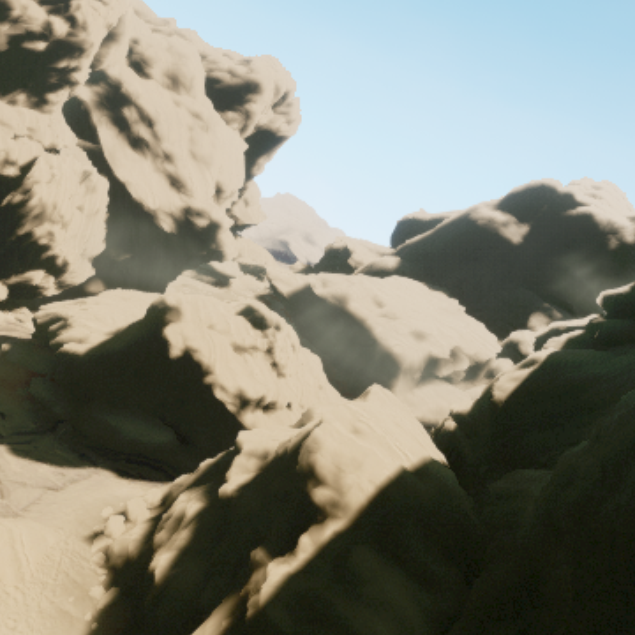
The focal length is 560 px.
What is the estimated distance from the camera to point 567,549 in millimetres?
18476

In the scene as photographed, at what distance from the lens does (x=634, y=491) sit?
1477 cm

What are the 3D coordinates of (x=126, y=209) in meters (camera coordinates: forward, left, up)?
(76.34, 25.49, 14.97)

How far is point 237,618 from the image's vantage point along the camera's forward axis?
2395cm

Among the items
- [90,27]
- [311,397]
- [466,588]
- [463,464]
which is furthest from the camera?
[90,27]

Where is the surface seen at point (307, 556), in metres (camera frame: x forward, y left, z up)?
(24.85, 0.29, -9.71)

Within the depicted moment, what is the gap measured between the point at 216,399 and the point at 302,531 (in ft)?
60.0

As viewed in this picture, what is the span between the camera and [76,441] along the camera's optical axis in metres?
41.7

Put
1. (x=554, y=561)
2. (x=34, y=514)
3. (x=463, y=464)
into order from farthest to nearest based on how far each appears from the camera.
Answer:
(x=463, y=464)
(x=34, y=514)
(x=554, y=561)

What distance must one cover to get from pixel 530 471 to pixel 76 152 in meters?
66.8

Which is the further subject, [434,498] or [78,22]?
[78,22]

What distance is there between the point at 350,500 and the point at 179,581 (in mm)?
8199

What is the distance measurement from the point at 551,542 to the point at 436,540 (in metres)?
6.42

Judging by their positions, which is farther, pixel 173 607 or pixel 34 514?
pixel 34 514

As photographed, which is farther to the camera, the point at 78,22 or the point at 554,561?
the point at 78,22

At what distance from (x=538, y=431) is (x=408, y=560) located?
12027 mm

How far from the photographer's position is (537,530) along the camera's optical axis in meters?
22.5

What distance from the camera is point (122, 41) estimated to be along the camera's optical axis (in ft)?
218

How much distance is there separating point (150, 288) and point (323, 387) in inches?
1357

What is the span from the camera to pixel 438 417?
70885 mm

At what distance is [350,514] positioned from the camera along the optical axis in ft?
86.5

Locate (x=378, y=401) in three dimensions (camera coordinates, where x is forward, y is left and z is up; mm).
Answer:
(36827, -4021, -5140)

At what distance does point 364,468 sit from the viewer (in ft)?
91.5
